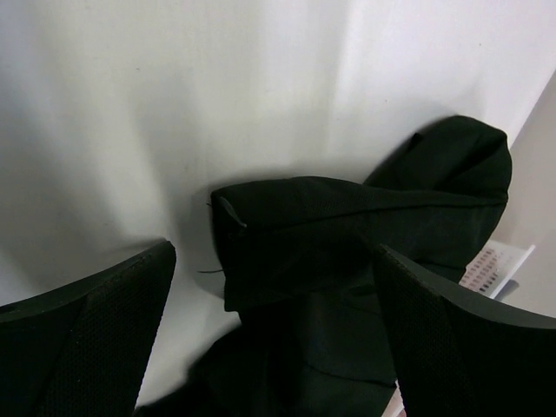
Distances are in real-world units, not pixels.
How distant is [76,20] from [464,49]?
245 millimetres

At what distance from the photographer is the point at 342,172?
0.220 m

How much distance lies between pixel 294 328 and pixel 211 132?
121mm

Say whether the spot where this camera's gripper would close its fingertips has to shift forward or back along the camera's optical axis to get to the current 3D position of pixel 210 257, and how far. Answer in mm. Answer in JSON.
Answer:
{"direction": "forward", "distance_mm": 28}

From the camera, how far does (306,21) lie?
135mm

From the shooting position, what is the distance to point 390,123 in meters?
0.225

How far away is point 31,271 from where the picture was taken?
4.52 inches

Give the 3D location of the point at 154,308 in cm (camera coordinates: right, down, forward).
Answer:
(-4.9, 3.8, 12.6)

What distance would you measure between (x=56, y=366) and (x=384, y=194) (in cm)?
14.2

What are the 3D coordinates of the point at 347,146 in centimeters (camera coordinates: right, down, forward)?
(3.7, -3.6, 20.6)

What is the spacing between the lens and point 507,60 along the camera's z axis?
1.008 ft

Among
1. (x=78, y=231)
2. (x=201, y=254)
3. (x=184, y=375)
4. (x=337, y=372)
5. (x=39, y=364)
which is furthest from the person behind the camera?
(x=184, y=375)

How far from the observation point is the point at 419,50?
0.662ft

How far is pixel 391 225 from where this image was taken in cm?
16.6

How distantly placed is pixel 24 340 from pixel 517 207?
0.696 meters

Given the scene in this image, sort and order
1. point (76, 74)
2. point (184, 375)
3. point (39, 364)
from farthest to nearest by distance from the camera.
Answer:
1. point (184, 375)
2. point (76, 74)
3. point (39, 364)

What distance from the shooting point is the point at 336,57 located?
0.158 m

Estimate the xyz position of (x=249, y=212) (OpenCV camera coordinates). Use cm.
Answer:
(-1.4, 0.2, 13.6)

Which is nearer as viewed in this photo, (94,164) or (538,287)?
(94,164)

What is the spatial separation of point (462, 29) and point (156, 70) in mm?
209

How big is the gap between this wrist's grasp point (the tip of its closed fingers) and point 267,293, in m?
0.020

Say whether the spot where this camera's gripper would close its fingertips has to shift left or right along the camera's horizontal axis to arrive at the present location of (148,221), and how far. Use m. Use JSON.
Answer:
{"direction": "left", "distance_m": 0.049}

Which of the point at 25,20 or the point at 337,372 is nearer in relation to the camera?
the point at 25,20

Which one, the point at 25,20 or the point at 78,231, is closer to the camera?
the point at 25,20

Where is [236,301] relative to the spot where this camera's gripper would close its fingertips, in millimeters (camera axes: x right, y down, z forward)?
(-16, 24, 5)

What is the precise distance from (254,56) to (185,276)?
10.9 cm

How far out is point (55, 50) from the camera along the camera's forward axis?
0.285 ft
